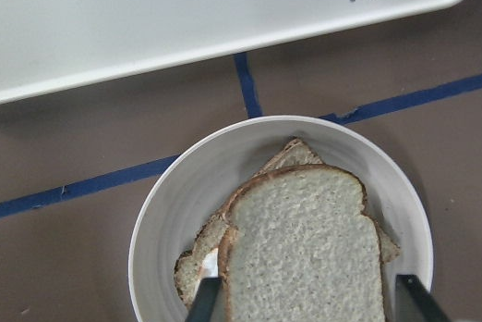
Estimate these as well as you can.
From the tips of the fingers, how far forward along the approach axis is the bread at (x=299, y=252)?
10.2 centimetres

does the gripper's pointing line pass within 0.9 centimetres of the bread at (x=299, y=252)
Yes or no?
No

